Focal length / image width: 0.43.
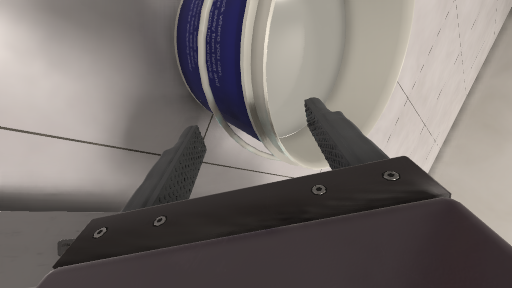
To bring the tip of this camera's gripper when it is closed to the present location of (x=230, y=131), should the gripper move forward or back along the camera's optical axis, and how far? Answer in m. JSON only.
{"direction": "forward", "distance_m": 0.065}

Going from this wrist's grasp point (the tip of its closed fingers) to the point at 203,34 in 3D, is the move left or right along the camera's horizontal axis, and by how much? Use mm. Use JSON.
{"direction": "left", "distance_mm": 43}

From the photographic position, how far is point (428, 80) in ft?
3.22

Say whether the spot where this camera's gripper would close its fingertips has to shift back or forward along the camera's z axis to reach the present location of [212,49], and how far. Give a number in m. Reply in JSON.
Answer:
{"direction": "forward", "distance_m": 0.033}

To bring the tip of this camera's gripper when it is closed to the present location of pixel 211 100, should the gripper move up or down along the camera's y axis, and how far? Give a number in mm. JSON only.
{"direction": "up", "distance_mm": 28}

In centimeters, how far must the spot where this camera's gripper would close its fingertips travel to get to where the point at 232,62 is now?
5.8

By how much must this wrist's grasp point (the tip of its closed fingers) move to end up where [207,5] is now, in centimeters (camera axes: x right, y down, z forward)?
(-3.8, -10.0, 0.4)

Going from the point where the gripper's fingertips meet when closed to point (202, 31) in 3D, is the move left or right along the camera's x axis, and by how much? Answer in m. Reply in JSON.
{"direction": "left", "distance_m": 0.044}

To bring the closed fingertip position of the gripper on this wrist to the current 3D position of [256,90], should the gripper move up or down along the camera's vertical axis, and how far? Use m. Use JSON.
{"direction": "up", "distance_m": 0.028}

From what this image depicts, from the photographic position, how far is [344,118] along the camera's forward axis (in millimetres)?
130

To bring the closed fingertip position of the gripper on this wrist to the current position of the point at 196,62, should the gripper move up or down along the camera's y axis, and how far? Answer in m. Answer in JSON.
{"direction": "up", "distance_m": 0.076}

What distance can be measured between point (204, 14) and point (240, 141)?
0.421ft

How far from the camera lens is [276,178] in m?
0.53

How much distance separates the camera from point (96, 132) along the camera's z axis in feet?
0.91

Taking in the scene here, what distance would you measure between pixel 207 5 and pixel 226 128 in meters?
0.11

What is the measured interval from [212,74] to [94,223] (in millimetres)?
182

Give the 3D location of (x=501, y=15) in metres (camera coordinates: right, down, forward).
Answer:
(1.552, -0.813, 1.451)

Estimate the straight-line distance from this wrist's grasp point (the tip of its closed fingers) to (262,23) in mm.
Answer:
74

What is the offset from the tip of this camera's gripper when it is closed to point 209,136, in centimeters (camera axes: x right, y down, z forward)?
(-7.5, 0.2, 19.4)

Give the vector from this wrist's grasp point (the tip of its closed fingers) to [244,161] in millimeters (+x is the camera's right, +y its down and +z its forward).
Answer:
(-20, 49, 265)
